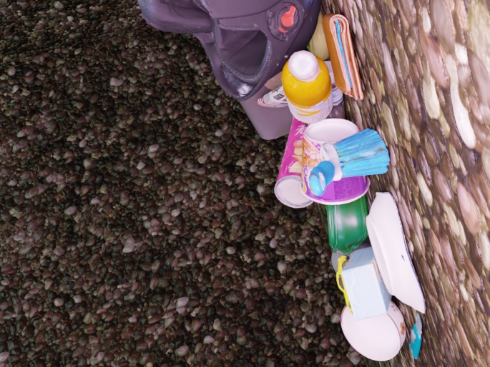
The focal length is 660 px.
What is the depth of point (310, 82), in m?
0.879
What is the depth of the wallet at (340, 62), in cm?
83.1
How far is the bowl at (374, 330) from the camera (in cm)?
110.5
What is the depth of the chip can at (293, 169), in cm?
114.0
